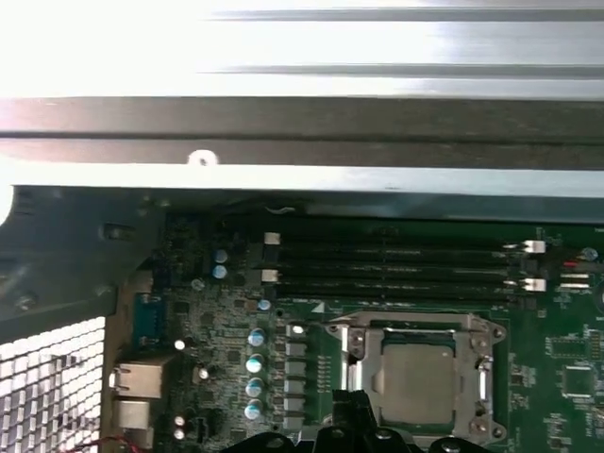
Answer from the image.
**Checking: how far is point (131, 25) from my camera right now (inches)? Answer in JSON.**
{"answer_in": 10.1}

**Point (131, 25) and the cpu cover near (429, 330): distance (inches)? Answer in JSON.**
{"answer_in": 11.0}

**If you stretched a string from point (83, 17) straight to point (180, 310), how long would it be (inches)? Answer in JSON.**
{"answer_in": 8.4}

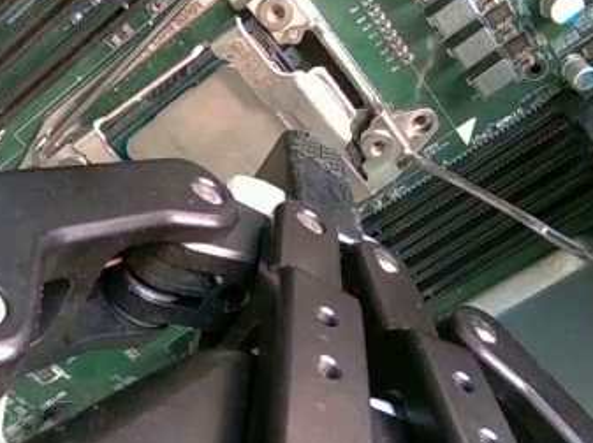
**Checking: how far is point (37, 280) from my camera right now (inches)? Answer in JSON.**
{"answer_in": 3.1}

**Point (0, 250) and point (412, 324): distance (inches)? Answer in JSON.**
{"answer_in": 2.5}

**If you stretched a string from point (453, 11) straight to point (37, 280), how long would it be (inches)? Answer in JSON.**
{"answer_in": 5.1}

